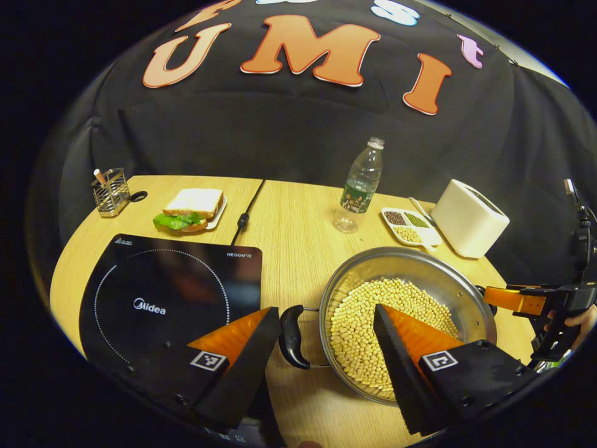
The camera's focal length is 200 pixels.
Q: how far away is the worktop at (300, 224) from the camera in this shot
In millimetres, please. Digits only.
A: 430
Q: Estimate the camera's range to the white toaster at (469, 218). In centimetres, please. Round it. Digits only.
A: 38
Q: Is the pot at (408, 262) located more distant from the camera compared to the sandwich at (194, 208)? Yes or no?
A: No.
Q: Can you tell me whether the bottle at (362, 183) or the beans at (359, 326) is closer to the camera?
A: beans
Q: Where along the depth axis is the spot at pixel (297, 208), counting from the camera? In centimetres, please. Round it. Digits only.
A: 48
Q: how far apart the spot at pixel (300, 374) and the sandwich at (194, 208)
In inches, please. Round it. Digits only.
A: 14
